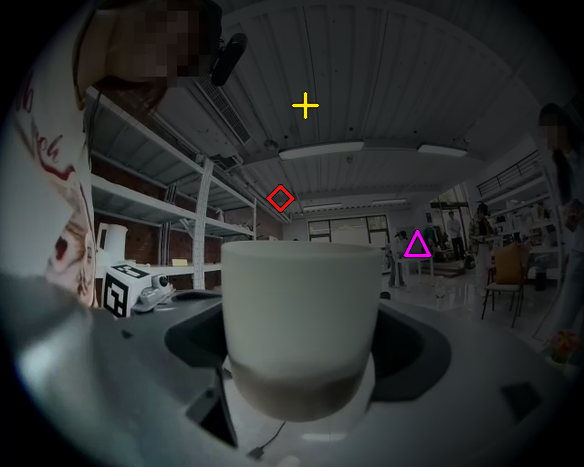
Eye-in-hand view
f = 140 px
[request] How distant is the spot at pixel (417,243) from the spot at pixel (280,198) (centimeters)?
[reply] roughly 564 cm
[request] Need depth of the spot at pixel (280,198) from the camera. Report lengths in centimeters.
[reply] That's 424 cm.
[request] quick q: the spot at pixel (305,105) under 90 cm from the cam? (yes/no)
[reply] No
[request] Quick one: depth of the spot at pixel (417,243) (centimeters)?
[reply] Depth: 456 cm.
